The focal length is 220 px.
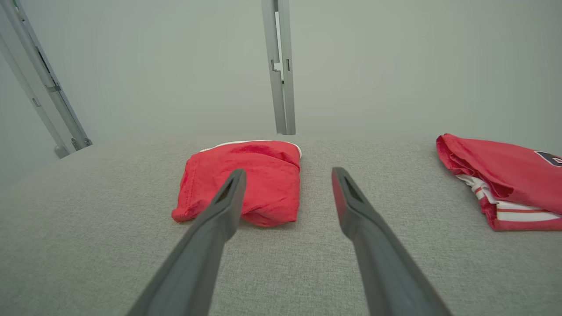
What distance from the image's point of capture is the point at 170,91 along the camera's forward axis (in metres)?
0.852

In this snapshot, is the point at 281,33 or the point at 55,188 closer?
the point at 55,188

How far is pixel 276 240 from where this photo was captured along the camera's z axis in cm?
24.2

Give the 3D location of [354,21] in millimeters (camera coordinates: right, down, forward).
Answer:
(206, -388, 609)

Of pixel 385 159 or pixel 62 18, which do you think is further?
pixel 62 18

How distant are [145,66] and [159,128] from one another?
264 millimetres

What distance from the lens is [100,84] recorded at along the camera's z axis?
0.902 metres

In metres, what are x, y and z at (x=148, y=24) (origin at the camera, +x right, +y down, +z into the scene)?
(-0.467, -0.467, 0.737)

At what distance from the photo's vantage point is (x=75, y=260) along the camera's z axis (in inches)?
9.73

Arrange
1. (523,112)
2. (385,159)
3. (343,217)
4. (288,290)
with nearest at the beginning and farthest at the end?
(343,217), (288,290), (385,159), (523,112)

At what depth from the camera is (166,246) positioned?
0.250 meters

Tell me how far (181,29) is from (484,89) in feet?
3.200

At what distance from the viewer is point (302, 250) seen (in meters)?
0.229

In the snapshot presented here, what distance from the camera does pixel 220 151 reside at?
0.331 m

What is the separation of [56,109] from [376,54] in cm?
137.8

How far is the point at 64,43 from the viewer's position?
83.8cm

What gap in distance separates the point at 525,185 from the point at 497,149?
0.097 m

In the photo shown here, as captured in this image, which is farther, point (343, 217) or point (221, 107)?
point (221, 107)

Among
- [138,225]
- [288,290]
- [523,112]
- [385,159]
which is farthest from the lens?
[523,112]

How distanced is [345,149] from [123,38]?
0.908m

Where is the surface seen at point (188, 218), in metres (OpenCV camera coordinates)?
(-0.117, 0.077, 0.271)

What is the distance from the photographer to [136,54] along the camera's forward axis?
2.634ft

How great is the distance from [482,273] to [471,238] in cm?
4.0
